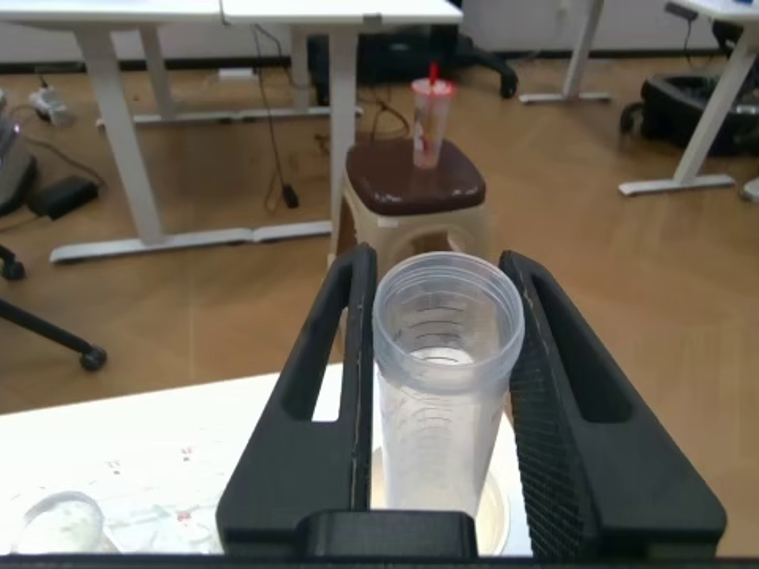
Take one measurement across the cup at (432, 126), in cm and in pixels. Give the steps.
Real span ≈ 18.3 cm
Edges: (432, 81), (432, 168)
Span in the image = 168 − 81 = 87 px
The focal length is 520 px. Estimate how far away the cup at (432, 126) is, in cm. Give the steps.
Depth = focal length × real span ÷ span in the image = 520 × 18.3 ÷ 87 = 109.4 cm
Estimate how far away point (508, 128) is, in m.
2.428
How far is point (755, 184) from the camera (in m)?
2.085
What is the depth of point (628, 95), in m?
2.856
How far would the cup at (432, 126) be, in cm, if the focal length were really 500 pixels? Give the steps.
Depth = focal length × real span ÷ span in the image = 500 × 18.3 ÷ 87 = 105.2 cm
